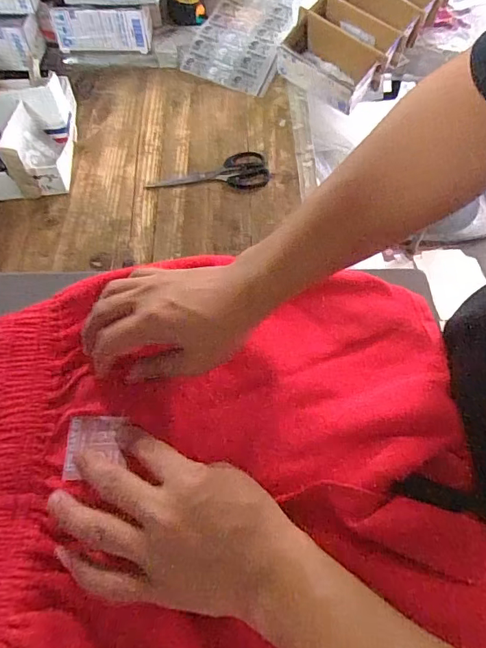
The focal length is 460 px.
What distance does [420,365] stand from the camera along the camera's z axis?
409mm

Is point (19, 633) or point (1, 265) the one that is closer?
point (19, 633)

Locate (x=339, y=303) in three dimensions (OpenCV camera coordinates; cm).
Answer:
(9.1, -2.2, 42.8)

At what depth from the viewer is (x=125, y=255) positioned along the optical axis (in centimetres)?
62.6

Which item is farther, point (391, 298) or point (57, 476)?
point (391, 298)

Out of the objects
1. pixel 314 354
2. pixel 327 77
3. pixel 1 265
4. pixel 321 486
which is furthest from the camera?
pixel 327 77

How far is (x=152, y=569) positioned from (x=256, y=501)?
0.239 feet

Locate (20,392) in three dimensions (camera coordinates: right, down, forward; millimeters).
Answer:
(-173, 50, 381)

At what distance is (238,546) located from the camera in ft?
0.999

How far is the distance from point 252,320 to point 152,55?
0.689m

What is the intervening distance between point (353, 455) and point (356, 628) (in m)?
0.119

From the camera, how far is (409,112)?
28.4 cm

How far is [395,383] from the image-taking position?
15.91 inches

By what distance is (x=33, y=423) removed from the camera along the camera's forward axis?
37.6cm

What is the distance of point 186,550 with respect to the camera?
1.008 feet

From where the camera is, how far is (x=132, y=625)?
33.7 centimetres

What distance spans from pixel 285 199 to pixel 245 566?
1.634 feet

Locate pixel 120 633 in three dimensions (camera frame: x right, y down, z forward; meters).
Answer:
(-0.077, 0.193, 0.333)

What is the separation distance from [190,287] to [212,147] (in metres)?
0.449

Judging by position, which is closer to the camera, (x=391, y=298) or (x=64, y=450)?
(x=64, y=450)

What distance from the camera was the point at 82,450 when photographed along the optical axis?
370 mm

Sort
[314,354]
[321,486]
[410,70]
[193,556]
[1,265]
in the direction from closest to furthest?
[193,556] < [321,486] < [314,354] < [1,265] < [410,70]
